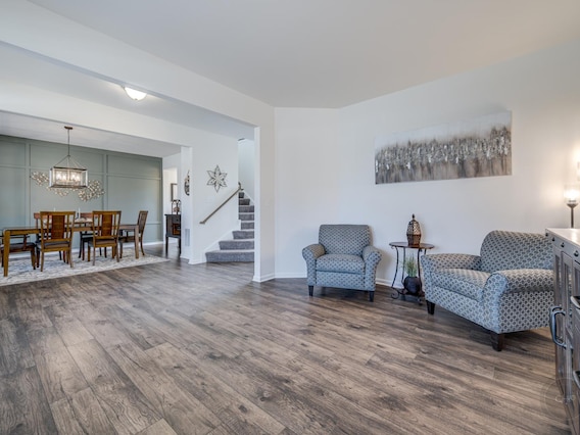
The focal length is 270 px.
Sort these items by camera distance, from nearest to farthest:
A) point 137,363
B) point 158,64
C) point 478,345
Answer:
point 137,363, point 478,345, point 158,64

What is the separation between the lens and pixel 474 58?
2875mm

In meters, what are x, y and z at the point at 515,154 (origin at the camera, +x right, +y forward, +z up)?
(2.36, 2.92, 0.66)

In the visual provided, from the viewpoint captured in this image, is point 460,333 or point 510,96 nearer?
point 460,333

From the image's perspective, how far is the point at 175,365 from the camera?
180 cm

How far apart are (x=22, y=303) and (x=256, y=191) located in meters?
3.10

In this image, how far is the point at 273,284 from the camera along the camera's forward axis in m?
3.83

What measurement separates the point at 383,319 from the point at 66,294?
12.4 ft

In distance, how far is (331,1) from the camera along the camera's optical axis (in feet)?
6.71

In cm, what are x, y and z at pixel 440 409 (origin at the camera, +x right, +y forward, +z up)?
(79, 145, -102)

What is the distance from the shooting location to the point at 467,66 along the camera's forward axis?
304cm

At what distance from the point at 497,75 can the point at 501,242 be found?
5.97ft

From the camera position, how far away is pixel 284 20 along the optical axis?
2241 millimetres

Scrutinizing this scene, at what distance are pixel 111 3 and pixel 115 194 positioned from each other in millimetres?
6386

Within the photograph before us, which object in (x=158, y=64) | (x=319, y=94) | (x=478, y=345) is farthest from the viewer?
(x=319, y=94)

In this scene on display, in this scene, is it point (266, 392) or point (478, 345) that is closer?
point (266, 392)

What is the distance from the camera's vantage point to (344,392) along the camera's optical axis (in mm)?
1565

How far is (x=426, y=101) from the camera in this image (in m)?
3.47

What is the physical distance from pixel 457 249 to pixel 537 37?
7.10ft

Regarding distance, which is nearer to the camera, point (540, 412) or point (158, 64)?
point (540, 412)

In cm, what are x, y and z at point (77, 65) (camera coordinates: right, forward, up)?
(-185, 223, 131)

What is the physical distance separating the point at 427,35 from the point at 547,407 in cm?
283

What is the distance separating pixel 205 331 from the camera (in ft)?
7.58
